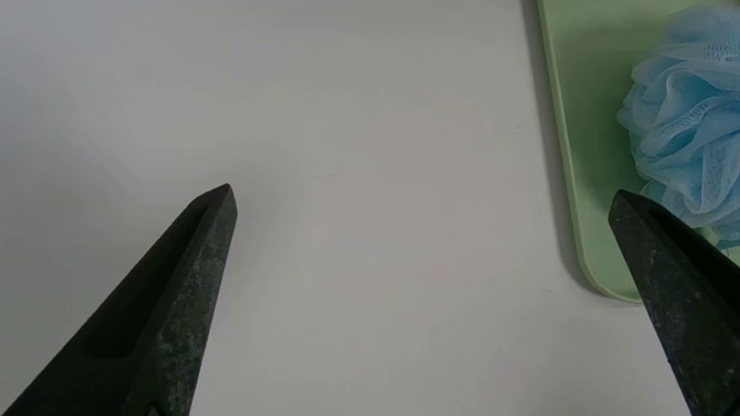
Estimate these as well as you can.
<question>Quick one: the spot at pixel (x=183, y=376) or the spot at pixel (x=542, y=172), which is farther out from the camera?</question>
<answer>The spot at pixel (x=542, y=172), I'd say.</answer>
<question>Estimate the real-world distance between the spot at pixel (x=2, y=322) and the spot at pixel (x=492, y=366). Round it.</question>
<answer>Close to 11 in.</answer>
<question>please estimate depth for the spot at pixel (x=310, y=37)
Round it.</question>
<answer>About 13 in.</answer>
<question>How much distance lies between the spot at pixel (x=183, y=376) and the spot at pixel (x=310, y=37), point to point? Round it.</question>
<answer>It's about 11 in.</answer>
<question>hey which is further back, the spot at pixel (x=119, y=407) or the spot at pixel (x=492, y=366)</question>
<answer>the spot at pixel (x=492, y=366)</answer>
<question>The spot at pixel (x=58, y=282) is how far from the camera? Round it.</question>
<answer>11 in from the camera.</answer>
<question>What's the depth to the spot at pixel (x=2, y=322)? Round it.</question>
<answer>The camera is 11 in from the spot at pixel (x=2, y=322).</answer>
